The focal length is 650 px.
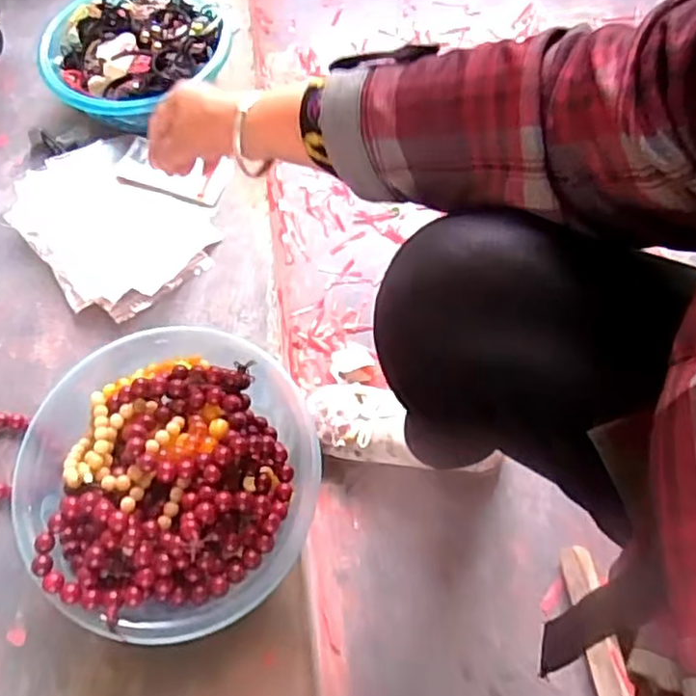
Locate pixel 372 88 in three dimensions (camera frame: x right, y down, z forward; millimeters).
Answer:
(15, -168, 403)

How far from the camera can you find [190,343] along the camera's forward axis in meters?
0.583

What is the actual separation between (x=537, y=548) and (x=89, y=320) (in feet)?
1.775

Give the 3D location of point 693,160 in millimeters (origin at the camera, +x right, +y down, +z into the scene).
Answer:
(139, -78, 268)

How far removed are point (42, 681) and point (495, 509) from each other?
483 millimetres

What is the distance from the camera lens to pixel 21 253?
67.5cm

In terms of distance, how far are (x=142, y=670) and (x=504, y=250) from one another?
0.419m

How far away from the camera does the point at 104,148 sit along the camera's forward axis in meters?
0.725

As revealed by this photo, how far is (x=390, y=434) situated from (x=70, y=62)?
585 mm

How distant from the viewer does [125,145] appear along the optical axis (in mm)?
764

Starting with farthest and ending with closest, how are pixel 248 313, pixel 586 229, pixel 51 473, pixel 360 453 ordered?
pixel 360 453, pixel 248 313, pixel 51 473, pixel 586 229

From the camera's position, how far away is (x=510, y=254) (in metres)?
0.378

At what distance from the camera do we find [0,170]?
72.6 centimetres

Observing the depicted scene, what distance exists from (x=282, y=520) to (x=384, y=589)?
10.51 inches

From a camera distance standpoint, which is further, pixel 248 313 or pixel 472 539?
pixel 472 539

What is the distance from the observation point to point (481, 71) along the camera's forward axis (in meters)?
0.368

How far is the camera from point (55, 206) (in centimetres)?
68.3

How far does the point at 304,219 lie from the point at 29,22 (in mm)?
478

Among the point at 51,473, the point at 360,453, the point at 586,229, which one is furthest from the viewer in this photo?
the point at 360,453

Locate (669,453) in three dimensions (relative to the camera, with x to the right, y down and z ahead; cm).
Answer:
(12.8, 4.0, 28.1)

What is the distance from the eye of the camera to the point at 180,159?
1.624 feet

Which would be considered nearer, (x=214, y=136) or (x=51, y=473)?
(x=214, y=136)

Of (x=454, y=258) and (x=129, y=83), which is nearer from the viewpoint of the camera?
(x=454, y=258)
